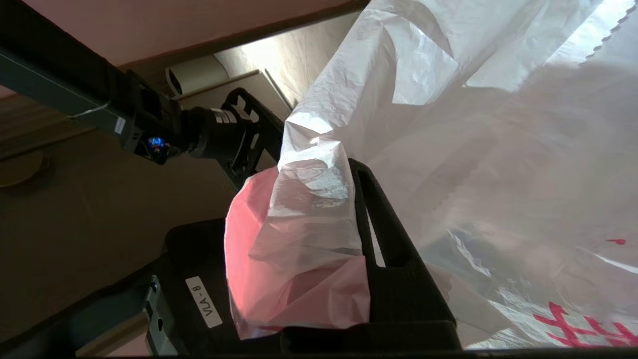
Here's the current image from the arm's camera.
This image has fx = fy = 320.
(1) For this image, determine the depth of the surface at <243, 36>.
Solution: about 68.0 cm
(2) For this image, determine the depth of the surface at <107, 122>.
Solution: about 43.1 cm
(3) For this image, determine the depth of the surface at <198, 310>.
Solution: about 21.7 cm
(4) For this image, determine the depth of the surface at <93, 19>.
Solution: about 53.1 cm
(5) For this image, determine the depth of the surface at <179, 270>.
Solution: about 23.5 cm
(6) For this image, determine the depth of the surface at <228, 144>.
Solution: about 55.4 cm
